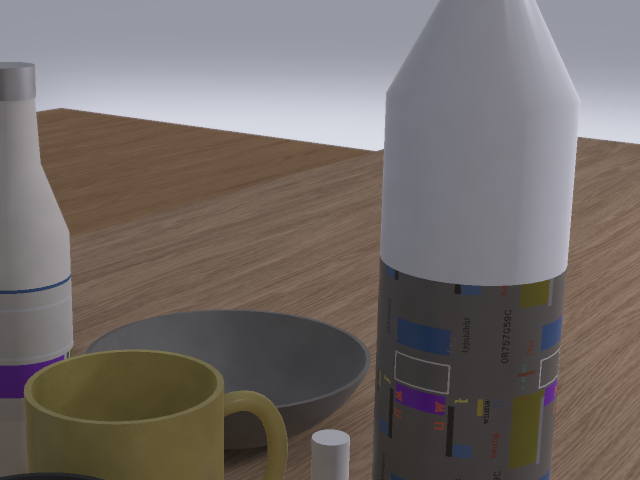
| the point at 253,433 observed depth | 0.663 metres |
| the point at 253,433 ↔ the point at 443,447 distance | 0.161 metres |
| distance camera to the point at 443,447 | 0.534 metres |
| distance to the point at 374,160 minus distance to the point at 81,254 | 0.485 metres |
| Euclidean the point at 374,160–the point at 338,454 | 0.998 metres |
| front-most of the point at 579,193, the point at 338,454 | the point at 338,454 |
| range the point at 81,254 to the point at 263,373 | 0.376 metres |
